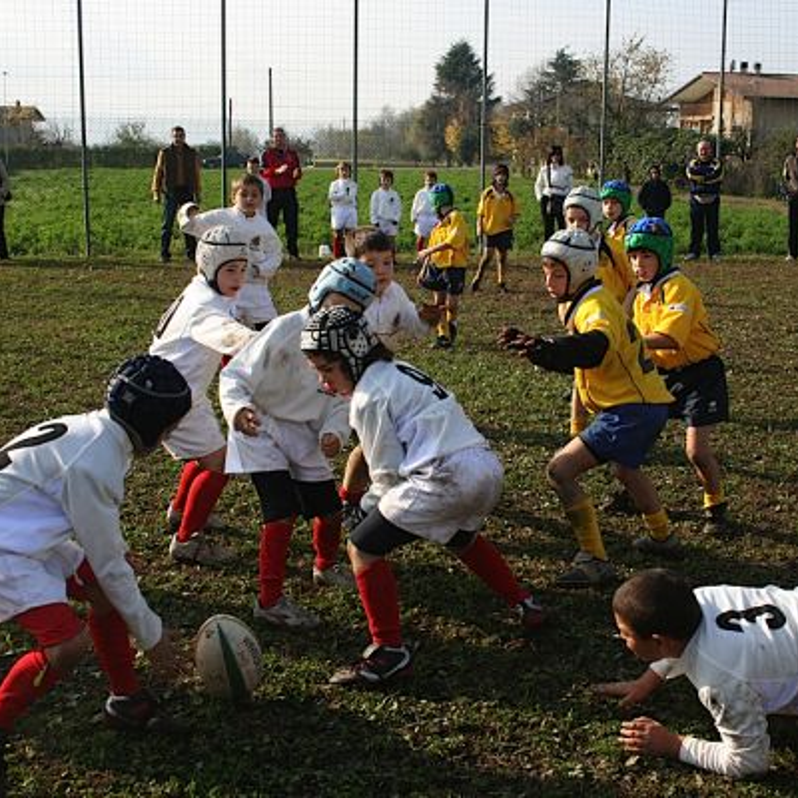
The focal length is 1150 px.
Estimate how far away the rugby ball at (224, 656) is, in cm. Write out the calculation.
Edges: (228, 614), (228, 698)
True size ≈ 35.0 cm
Size in pixels = 698 - 614 = 84 px
Depth = focal length × true size / size in pixels = 1150 × 35.0 / 84 = 479.2 cm
